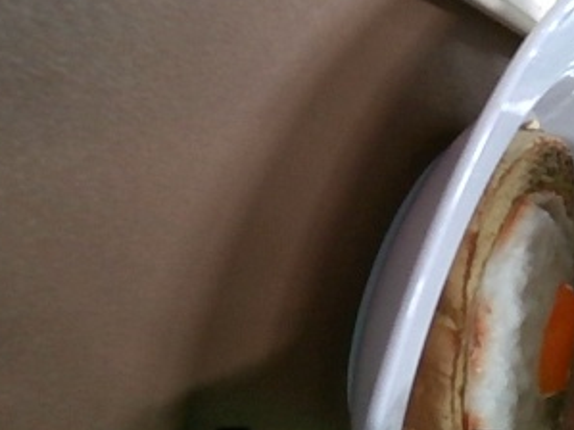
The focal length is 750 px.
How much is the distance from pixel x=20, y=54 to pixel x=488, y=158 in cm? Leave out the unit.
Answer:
9.5
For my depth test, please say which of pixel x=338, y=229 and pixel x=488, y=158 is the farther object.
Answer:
pixel x=338, y=229
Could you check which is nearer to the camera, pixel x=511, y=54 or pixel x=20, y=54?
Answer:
pixel x=20, y=54
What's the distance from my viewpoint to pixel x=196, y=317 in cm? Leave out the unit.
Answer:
14.5
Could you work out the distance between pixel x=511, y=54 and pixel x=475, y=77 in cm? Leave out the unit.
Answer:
2.9
